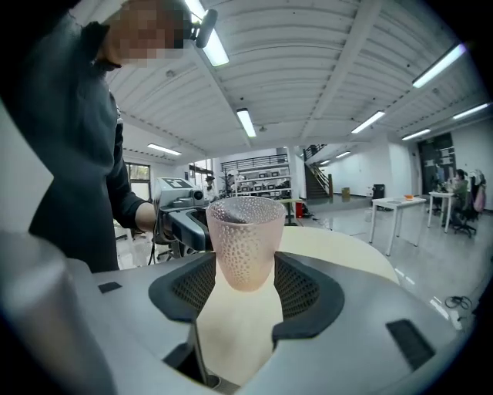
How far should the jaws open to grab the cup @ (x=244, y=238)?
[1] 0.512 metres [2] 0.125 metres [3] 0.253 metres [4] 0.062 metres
4
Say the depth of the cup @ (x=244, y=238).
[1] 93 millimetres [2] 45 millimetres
1
